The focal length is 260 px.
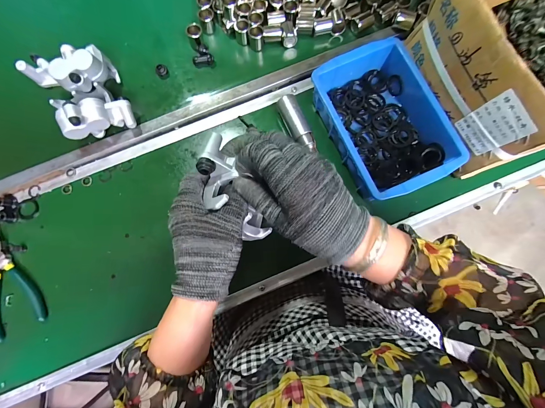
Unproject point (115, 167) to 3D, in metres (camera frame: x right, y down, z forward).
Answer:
(-0.244, -0.057, 0.397)

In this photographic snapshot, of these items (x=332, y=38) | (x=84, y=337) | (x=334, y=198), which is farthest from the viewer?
(x=332, y=38)

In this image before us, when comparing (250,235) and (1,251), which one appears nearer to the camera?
(250,235)

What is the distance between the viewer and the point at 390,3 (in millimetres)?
406

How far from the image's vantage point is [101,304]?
36.0 centimetres

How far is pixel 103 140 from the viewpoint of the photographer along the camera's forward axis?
0.394m

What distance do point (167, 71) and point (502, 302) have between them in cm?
51.4

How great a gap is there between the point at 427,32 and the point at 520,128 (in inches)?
6.72

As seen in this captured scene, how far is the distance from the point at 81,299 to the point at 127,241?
0.326 feet

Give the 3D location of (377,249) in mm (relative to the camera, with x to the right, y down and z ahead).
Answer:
(91, 39, 221)

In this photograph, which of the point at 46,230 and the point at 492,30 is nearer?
the point at 492,30

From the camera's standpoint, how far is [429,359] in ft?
0.594

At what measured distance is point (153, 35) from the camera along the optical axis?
427 mm

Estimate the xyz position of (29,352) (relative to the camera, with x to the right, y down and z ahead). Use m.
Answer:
(-0.333, 0.204, 0.350)

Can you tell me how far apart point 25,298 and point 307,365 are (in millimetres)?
404

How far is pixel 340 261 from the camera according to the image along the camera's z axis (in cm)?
22.6

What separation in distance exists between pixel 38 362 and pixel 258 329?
30.1 centimetres

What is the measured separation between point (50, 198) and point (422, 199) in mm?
564

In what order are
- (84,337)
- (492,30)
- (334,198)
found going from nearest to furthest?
(334,198)
(492,30)
(84,337)

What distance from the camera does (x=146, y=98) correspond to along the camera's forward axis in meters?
0.413

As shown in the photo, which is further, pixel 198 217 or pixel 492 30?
pixel 492 30

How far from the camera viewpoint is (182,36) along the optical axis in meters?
0.431

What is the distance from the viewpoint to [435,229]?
1.121 metres
